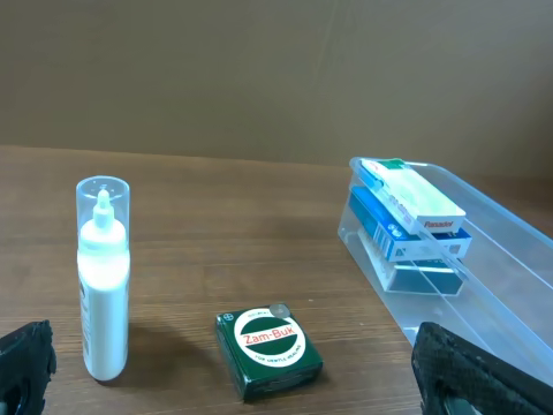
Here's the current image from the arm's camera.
teleop here, will the green Zam-Buk box fit between the pads at 3.6 cm open? Reply YES or NO. NO.
What's farther from the viewpoint: the green Zam-Buk box or the capped white bottle? green Zam-Buk box
How far from the green Zam-Buk box at column 269, row 353 is the capped white bottle at column 101, row 283? I need it in centimetres. A rough figure will do. Leave out the unit. 13
